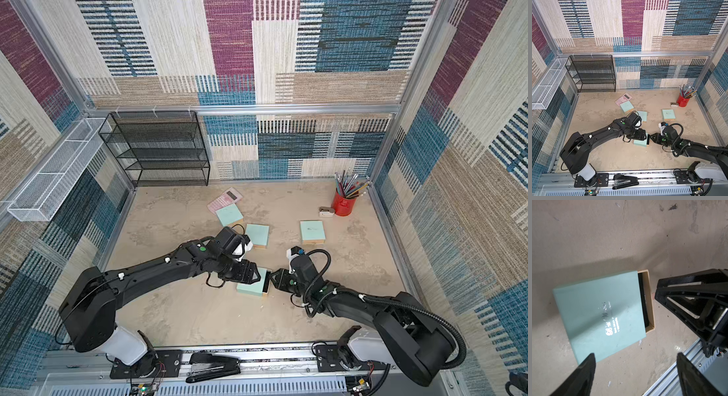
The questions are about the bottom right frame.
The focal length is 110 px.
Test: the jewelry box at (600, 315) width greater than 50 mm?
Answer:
Yes.
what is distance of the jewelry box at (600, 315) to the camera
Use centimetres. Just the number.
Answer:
12.2
